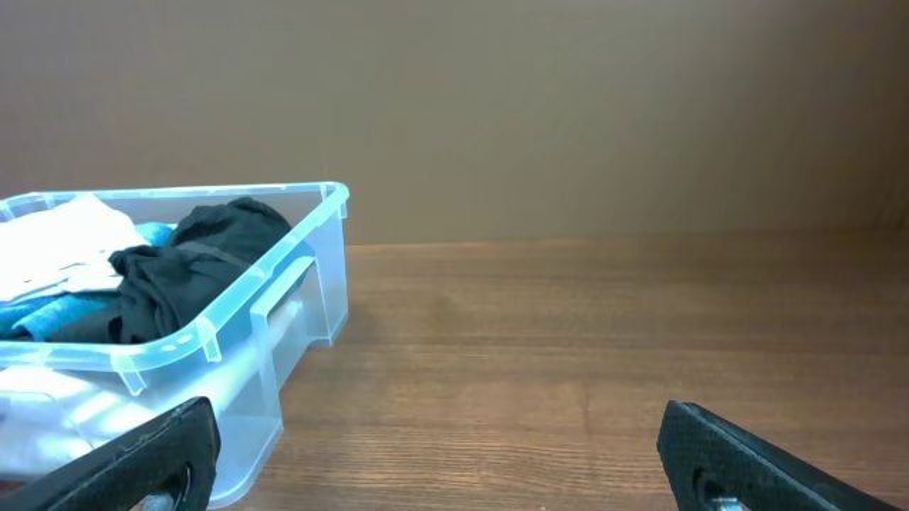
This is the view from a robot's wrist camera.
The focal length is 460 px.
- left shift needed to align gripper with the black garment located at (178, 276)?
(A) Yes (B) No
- A
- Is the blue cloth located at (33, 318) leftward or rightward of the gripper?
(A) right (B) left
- B
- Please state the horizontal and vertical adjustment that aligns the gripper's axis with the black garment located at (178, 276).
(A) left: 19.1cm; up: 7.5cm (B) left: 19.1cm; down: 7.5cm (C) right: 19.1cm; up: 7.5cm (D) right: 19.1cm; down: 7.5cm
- B
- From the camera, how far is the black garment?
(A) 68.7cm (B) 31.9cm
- B
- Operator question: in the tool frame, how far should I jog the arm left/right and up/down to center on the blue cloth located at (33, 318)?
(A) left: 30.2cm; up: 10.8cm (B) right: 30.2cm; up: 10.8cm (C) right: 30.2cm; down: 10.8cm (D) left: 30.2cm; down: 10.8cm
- D
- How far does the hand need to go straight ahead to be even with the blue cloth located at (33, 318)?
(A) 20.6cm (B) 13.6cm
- A
